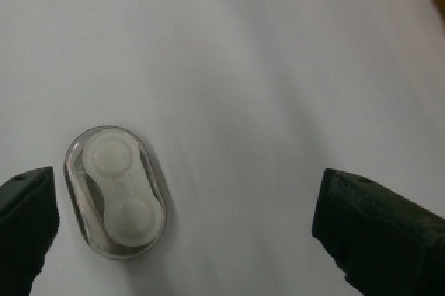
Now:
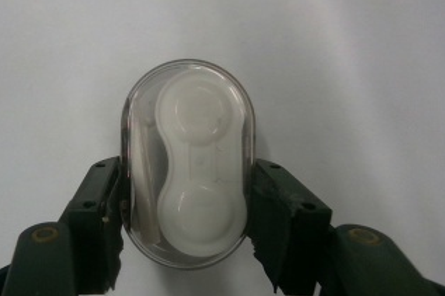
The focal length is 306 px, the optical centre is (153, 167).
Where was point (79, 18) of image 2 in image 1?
[60, 78]
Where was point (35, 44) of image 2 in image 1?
[22, 97]
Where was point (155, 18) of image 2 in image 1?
[121, 79]
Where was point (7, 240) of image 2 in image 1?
out of view
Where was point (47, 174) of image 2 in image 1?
hidden
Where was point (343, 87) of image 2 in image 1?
[268, 133]
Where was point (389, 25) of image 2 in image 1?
[298, 88]
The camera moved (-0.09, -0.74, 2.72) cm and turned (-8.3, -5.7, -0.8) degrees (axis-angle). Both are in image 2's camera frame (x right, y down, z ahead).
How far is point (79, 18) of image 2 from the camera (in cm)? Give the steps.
In image 1: (60, 78)
Lens distortion: small
Corrected for the turn = (60, 78) rotated by (8.3, 5.7, 0.8) degrees = (90, 29)
Disparity in x = 90 − 79 = 11 px
Pixels from centre = 90 − 153 = -63 px
Depth = (focal length × move right − pixels from centre × move ahead) / disparity = (306 × (-0.09) − (-63) × 2.72) / 11 = (-27.54 − (-171.36)) / 11 = 143.82 / 11 = 13.1 cm
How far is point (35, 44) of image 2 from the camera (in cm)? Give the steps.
In image 1: (22, 97)
Lens distortion: small
Corrected for the turn = (22, 97) rotated by (8.3, 5.7, 0.8) degrees = (53, 50)
Disparity in x = 53 − 35 = 18 px
Pixels from centre = 53 − 153 = -100 px
Depth = (focal length × move right − pixels from centre × move ahead) / disparity = (306 × (-0.09) − (-100) × 2.72) / 18 = (-27.54 − (-272)) / 18 = 244.46 / 18 = 13.6 cm
